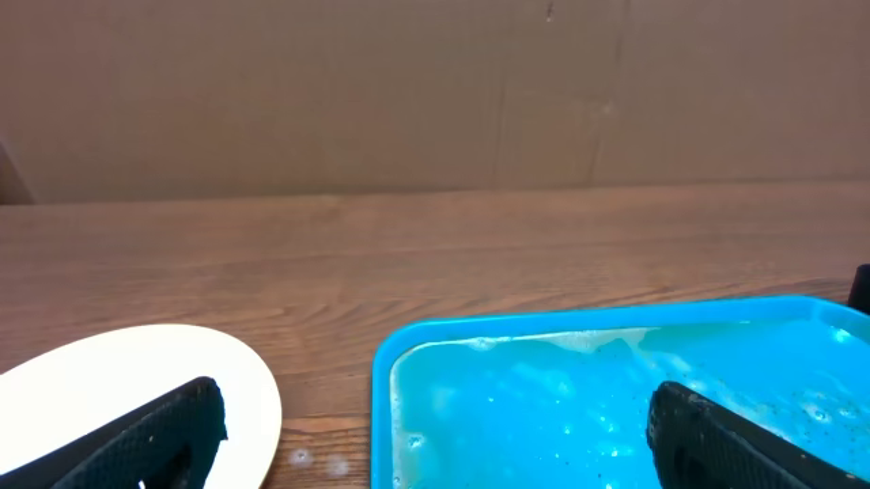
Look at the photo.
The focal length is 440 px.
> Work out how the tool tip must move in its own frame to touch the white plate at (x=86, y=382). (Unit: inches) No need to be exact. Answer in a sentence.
The hand-frame displacement from the fingertips to the white plate at (x=86, y=382) is 9 inches to the left, 5 inches down and 6 inches forward.
